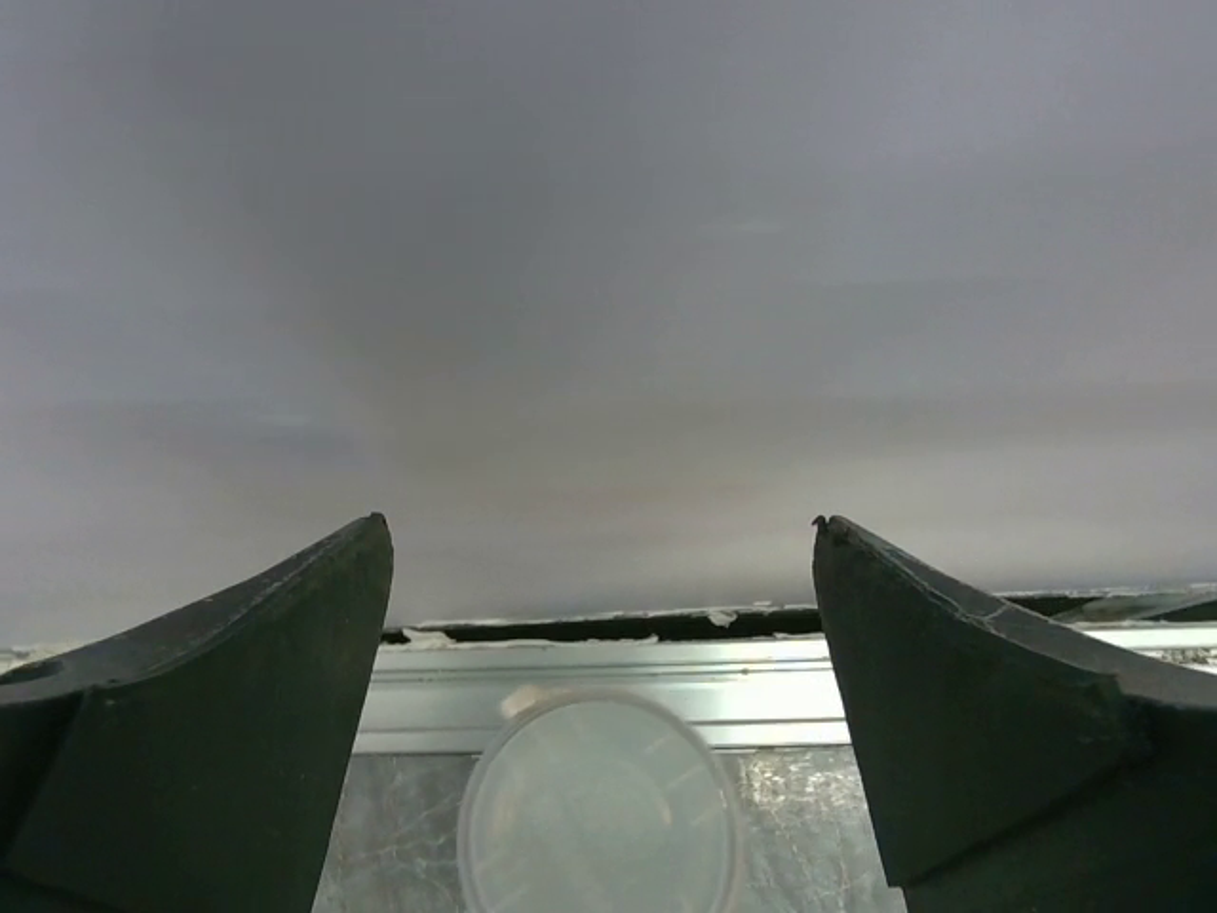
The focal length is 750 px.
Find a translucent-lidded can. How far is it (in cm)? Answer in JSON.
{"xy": [598, 807], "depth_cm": 17.2}
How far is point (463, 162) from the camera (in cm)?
20.7
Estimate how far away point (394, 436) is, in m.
0.283
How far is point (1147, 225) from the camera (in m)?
0.224
